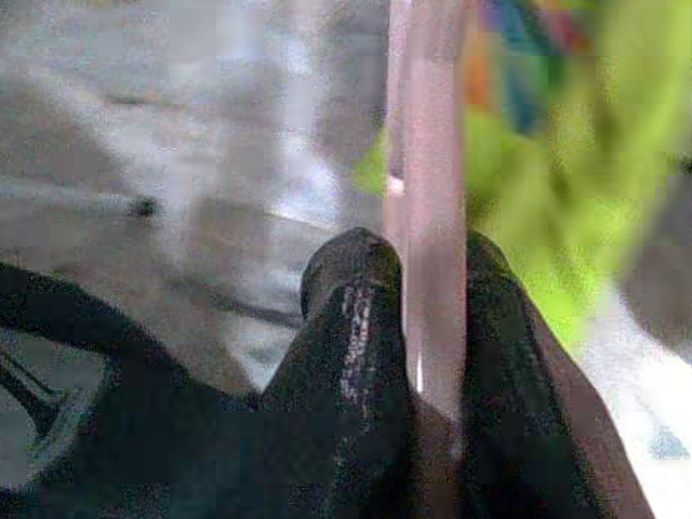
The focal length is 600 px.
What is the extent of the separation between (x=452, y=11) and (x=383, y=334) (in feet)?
0.132

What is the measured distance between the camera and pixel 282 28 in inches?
38.01

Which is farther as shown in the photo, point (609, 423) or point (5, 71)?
point (5, 71)

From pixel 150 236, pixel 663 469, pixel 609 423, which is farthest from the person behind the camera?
pixel 150 236

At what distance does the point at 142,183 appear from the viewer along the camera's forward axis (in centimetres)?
86.8

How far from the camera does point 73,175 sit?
0.882m

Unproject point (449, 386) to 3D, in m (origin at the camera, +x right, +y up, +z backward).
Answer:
(0.011, -0.013, -0.064)

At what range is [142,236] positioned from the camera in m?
0.839

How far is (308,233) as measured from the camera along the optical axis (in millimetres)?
815

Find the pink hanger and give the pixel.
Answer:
(428, 89)

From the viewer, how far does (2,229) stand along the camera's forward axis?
85.5cm

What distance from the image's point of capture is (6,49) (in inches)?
38.70

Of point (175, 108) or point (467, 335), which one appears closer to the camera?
point (467, 335)

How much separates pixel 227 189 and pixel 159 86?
225 mm

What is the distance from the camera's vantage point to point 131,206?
857mm

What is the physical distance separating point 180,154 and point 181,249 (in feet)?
0.496

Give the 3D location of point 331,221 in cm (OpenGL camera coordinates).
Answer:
(-2.1, 5.2, -81.8)
